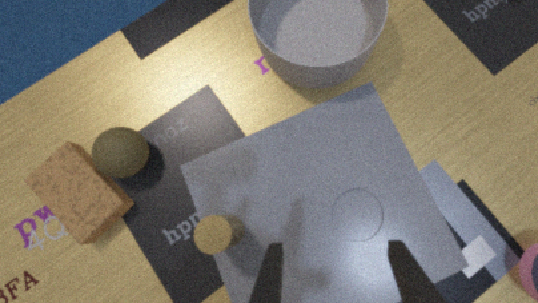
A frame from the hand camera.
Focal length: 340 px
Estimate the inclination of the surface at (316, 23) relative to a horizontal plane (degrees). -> 0
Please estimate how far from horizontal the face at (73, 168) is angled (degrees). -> 0
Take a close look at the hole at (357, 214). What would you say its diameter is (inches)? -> 1.6
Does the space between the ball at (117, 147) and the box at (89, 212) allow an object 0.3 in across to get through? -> No
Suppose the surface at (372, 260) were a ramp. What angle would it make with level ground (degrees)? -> 0
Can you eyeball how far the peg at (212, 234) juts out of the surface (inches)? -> 1.9
